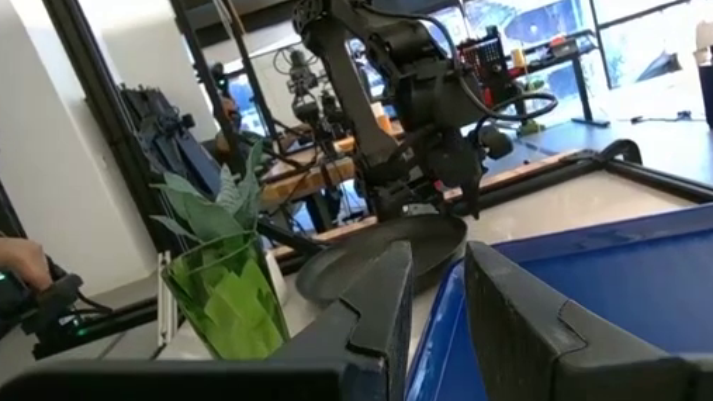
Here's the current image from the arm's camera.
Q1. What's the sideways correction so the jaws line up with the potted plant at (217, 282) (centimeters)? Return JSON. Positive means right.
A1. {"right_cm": -18.4}

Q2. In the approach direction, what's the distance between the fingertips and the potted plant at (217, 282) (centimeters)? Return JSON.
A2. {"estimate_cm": 26.6}

